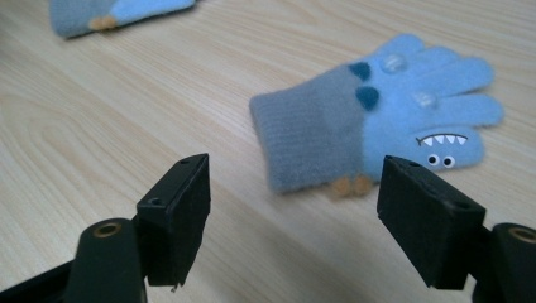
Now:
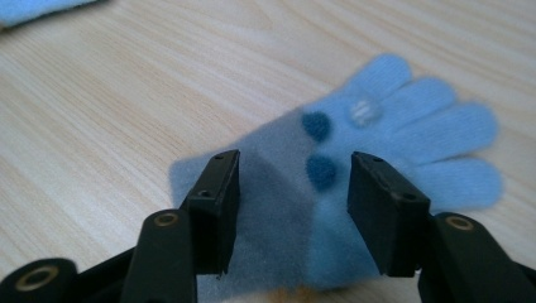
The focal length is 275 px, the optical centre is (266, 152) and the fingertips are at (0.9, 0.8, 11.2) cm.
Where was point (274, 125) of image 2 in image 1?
[328, 73]
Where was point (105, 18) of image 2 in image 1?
[189, 20]
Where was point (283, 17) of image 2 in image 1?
[324, 16]
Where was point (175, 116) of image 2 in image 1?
[246, 77]
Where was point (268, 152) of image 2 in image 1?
[325, 89]
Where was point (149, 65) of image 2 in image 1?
[225, 47]
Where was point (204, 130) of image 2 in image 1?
[270, 85]
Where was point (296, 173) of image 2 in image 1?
[348, 100]
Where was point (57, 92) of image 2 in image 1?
[153, 65]
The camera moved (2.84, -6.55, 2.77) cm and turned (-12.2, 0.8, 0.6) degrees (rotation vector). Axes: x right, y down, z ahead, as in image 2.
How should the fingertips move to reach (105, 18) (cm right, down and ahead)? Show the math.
Same point in image 1: (189, 20)
Lens distortion: small
With the camera's turn undone = (189, 20) rotated by (12.2, -0.8, -0.6) degrees = (172, -61)
Parallax in y = -61 − 18 = -79 px
Pixels from centre = -61 − 152 = -213 px
Depth = (focal length × move down − pixels from centre × move ahead) ÷ parallax = (275 × (-6.55) − (-213) × 2.77) ÷ (-79) = (-1801.25 − (-590.01)) ÷ (-79) = -1211.24 ÷ (-79) = 15.3 cm
Right of the camera ≈ -9.1 cm
Down from the camera ≈ -7.6 cm
From the fingertips = (right, down, depth) − fingertips = (-9.1, -7.6, 15.3) − (0.9, 0.8, 11.2) = (-10.0, -8.4, 4.1) cm
Between the fingers? no
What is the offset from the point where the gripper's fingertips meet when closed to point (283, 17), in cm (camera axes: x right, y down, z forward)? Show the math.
Same point in image 1: (324, 16)
Lens distortion: small
With the camera's turn undone = (324, 16) rotated by (12.2, -0.8, -0.6) degrees = (326, -67)
Parallax in y = -67 − 17 = -84 px
Pixels from centre = -67 − 152 = -219 px
Depth = (focal length × move down − pixels from centre × move ahead) ÷ parallax = (275 × (-6.55) − (-219) × 2.77) ÷ (-84) = (-1801.25 − (-606.63)) ÷ (-84) = -1194.62 ÷ (-84) = 14.2 cm
Right of the camera = (x − centre x) × depth ÷ focal length = (283 − 266) × 14.2 ÷ 275 = 0.9 cm
Down from the camera = (y − centre y) × depth ÷ focal length = (17 − 152) × 14.2 ÷ 275 = -7.0 cm
From the fingertips = (right, down, depth) − fingertips = (0.9, -7.0, 14.2) − (0.9, 0.8, 11.2) = (0.0, -7.8, 3.0) cm
Between the fingers? no
